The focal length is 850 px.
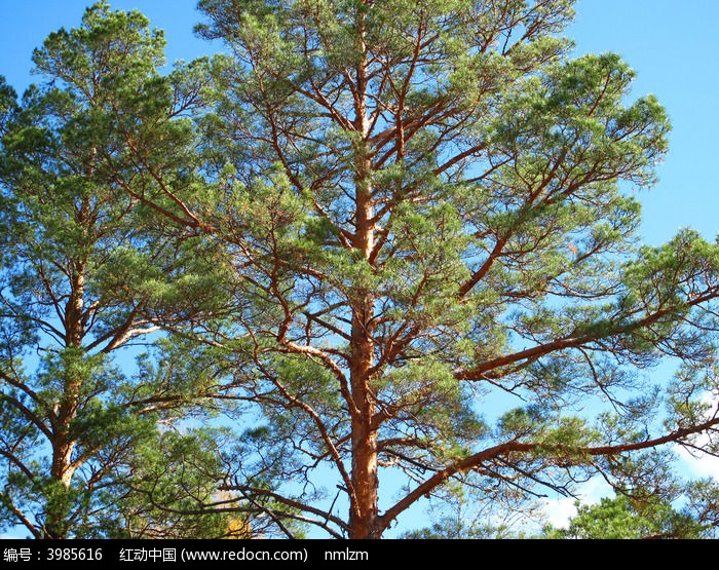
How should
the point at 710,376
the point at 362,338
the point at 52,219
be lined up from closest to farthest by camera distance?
the point at 710,376 → the point at 362,338 → the point at 52,219

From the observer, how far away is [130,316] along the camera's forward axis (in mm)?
8648

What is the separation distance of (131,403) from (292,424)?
5.80 ft

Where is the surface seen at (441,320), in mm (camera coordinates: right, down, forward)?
(616, 271, 6410)

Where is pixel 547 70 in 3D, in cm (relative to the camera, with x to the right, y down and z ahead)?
(189, -216, 853)

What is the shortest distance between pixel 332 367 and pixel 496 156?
249 cm

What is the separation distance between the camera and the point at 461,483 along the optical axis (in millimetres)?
7238

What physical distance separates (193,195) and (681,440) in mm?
4167

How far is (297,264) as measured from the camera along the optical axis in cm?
690

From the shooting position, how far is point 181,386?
839 centimetres

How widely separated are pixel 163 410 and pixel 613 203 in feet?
16.4

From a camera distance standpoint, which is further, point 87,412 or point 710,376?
point 87,412

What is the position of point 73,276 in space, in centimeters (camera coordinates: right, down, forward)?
(-308, -9, 914)

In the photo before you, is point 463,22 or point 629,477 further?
point 463,22

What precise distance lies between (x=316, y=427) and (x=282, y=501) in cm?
108

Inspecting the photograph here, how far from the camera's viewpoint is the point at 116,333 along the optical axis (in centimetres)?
886

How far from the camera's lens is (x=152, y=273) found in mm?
8227

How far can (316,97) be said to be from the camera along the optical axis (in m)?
8.50

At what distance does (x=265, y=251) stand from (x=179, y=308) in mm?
1487

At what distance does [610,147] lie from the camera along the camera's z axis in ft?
20.9

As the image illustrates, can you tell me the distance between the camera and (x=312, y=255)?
677 centimetres

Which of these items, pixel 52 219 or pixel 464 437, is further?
pixel 52 219

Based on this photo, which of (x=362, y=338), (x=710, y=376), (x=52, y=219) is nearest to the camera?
(x=710, y=376)
